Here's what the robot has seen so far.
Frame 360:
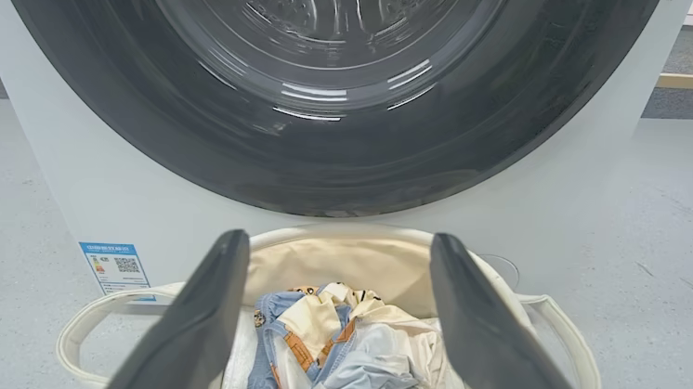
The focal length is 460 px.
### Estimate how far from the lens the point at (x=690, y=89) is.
Close to 1094mm.

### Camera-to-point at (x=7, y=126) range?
The depth is 1088mm.

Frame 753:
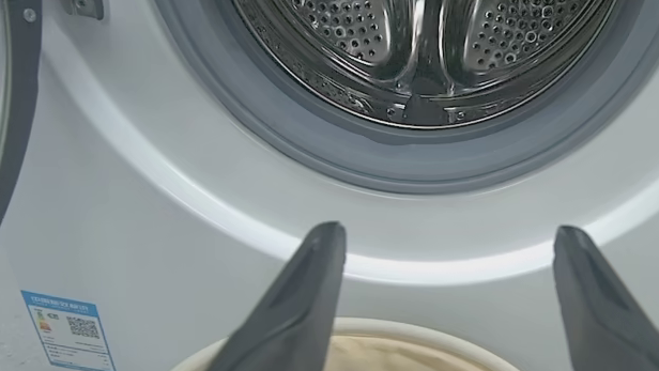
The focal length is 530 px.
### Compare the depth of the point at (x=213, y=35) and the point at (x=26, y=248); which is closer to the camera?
The point at (x=213, y=35) is in front.

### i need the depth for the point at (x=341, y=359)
Maybe 451mm.

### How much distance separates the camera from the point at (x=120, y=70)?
About 400mm.

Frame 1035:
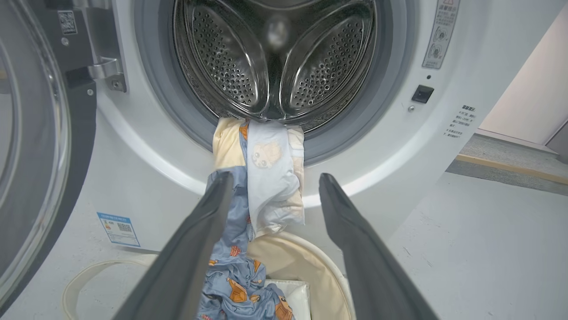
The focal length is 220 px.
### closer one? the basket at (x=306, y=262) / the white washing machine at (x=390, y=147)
It's the white washing machine.

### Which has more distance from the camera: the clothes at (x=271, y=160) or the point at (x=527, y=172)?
The point at (x=527, y=172) is more distant.

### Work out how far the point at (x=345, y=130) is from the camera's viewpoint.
Maybe 332mm.

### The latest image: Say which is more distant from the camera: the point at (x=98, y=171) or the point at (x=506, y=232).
The point at (x=506, y=232) is deeper.

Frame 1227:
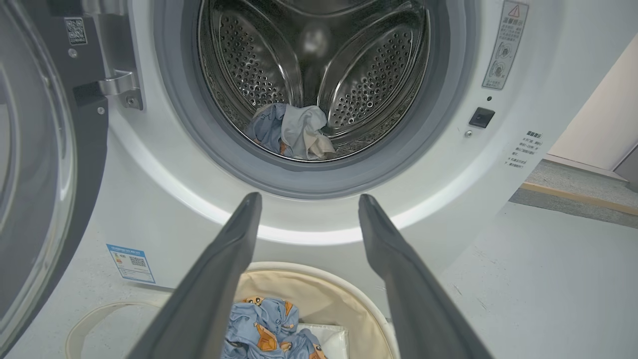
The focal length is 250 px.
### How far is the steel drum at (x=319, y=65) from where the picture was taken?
That's 590mm.

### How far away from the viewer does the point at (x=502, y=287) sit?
About 719mm from the camera.

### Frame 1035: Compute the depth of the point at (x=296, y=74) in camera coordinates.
About 632mm.

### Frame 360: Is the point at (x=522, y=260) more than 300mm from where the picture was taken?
yes

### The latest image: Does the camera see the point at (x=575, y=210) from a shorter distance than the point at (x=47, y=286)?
no

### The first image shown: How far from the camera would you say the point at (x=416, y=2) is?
It's roughly 402mm from the lens.

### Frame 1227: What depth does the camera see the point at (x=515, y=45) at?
Approximately 238mm.

